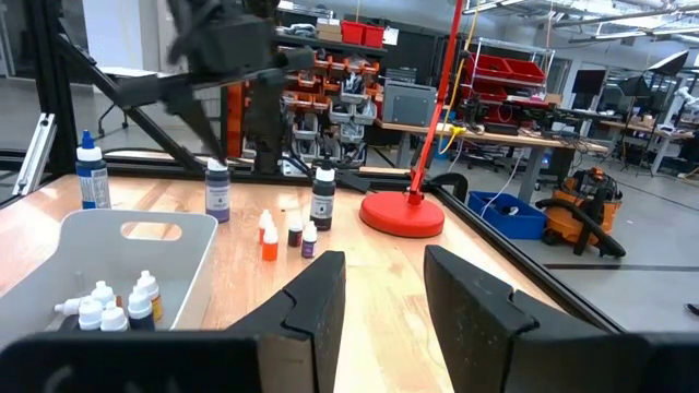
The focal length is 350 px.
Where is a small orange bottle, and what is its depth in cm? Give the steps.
Location: (270, 241)
Opposite edges: (270, 224), (270, 260)
Span in pixels = 260 − 224 = 36 px
Actual span ≈ 4.5 cm
Distance from the camera = focal length × actual span ÷ span in pixels = 350 × 4.5 ÷ 36 = 43.8 cm
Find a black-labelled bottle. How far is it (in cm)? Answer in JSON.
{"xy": [323, 183], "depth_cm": 52.1}
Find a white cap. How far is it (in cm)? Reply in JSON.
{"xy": [113, 310], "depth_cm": 27.9}
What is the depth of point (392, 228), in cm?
55.7
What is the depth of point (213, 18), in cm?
30.2
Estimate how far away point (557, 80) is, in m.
5.011
